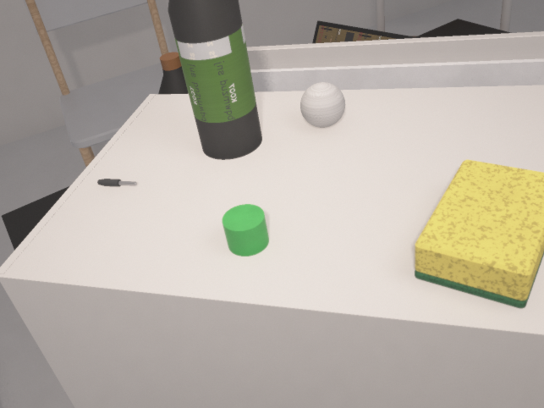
Q: What is the distance between the camera and the sponge at 490,232 (centimeters)? A rough figure will do. Answer in a sentence.
A: The depth of the sponge at 490,232 is 36 centimetres.
Q: Say which is nearer to the lens: the cap at 245,229 or the ball at 322,104. Answer in a sentence.
A: Of the cap at 245,229 and the ball at 322,104, nearest the camera position is the cap.
Q: Figure out the depth difference between the spot at 184,42 and the closer spot at 481,382
[centimeters] A rough figure will do. Answer in a sentence.
A: Taking the spot at 481,382 as the reference, the spot at 184,42 is farther away by 10 centimetres.
Q: Is the camera more than 100 centimetres away from the plug at 115,182? Reply YES or NO.
A: NO.
Q: Which has the larger distance to the camera, the spot at 7,60 or the spot at 298,132? Answer in a sentence.
A: Of the spot at 7,60 and the spot at 298,132, the one sitting further away is the spot at 7,60.
Q: What's the camera depth reading for the spot at 190,265 (centimeters)? A rough figure will do. Answer in a sentence.
A: The distance between the lens and the spot at 190,265 is 42 centimetres.
Q: Please tell me the depth of the spot at 328,41 as seen from the camera. [centimeters] A rough figure will do. Answer in a sentence.
A: In camera coordinates, the spot at 328,41 has a depth of 121 centimetres.
